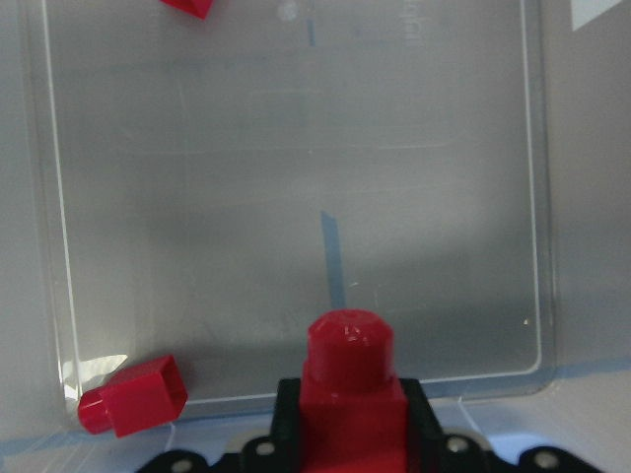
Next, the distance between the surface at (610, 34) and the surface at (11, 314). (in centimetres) 42.8
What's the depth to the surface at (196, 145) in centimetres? 29.1
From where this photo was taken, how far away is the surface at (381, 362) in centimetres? 13.4
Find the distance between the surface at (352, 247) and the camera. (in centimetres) 30.1
